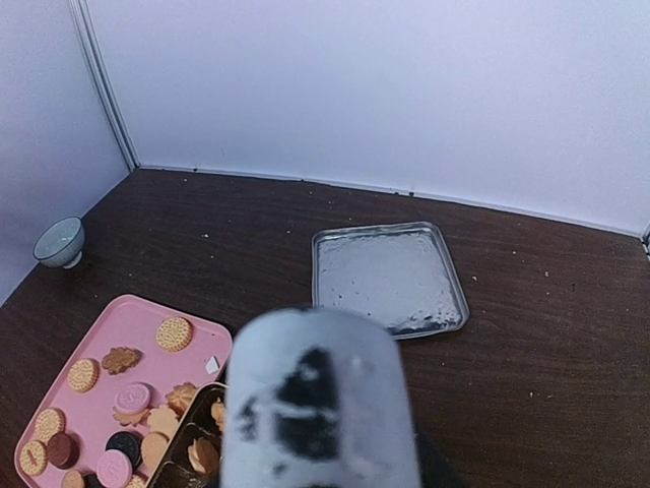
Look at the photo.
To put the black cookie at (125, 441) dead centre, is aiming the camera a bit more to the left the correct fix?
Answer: yes
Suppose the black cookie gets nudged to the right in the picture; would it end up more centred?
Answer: yes
